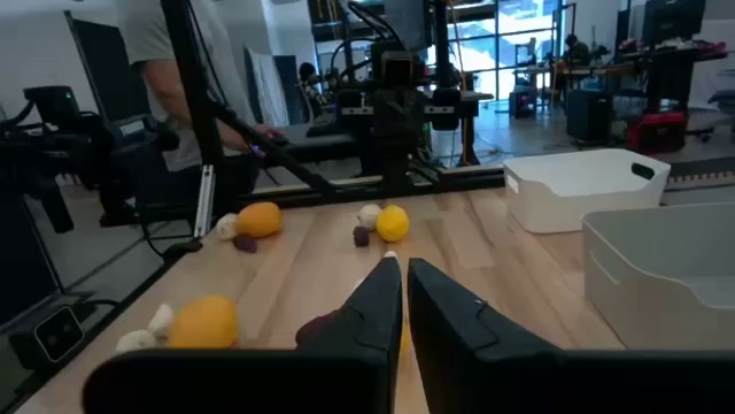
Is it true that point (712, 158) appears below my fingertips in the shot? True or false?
False
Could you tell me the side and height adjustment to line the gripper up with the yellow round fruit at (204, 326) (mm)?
162 millimeters left / 163 millimeters down
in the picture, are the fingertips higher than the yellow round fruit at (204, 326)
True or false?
True
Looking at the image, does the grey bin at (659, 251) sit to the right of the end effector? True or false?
True
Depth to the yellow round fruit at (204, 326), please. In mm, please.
~340 millimeters
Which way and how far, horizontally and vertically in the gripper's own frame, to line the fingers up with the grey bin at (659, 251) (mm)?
290 millimeters right / 120 millimeters down
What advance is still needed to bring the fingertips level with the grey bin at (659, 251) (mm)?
~251 millimeters
